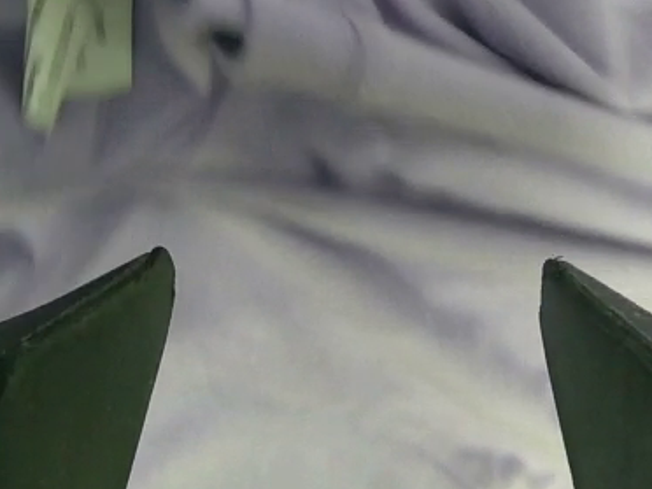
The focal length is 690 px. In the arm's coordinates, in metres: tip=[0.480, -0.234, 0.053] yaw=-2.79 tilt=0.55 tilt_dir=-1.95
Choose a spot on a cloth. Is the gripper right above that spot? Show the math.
Cloth: at (475, 23)
Going straight down, the gripper lands at: (306, 196)
Offset right in the image ~ 0.045 m
Offset up in the image ~ 0.042 m
Image right, in the arm's axes = (cos(yaw), sin(yaw)) = (cos(-2.79), sin(-2.79)) = (-0.939, -0.344)
Image up, in the arm's axes = (-sin(yaw), cos(yaw)) = (0.344, -0.939)
Move = offset right * image right + offset up * image up = 0.045 * (-0.939, -0.344) + 0.042 * (0.344, -0.939) = (-0.028, -0.055) m
Target = tip + move = (0.480, -0.234) + (-0.028, -0.055) = (0.452, -0.289) m
Distance to move = sqrt((-0.028)**2 + (-0.055)**2) = 0.062 m
Lined up (within 0.02 m)? 0.062 >= 0.02, so no
